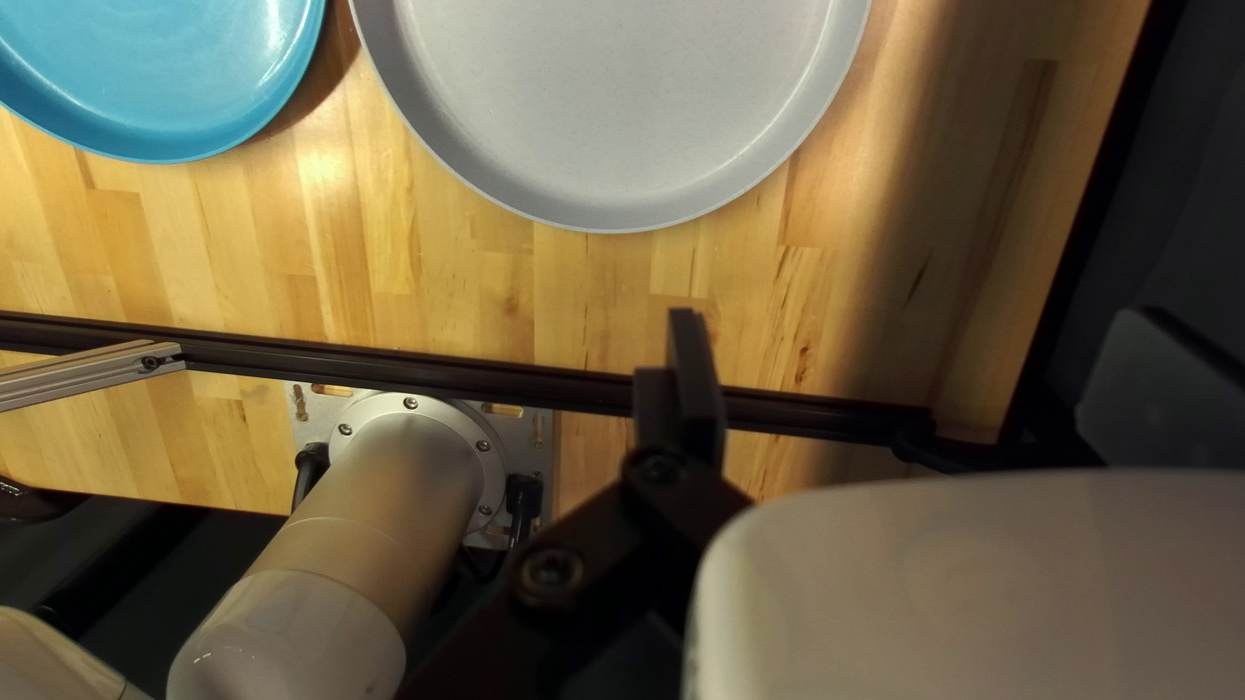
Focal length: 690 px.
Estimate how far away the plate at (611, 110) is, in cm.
35.4
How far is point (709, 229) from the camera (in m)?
0.394
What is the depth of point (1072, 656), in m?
0.060
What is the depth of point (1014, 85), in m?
0.343
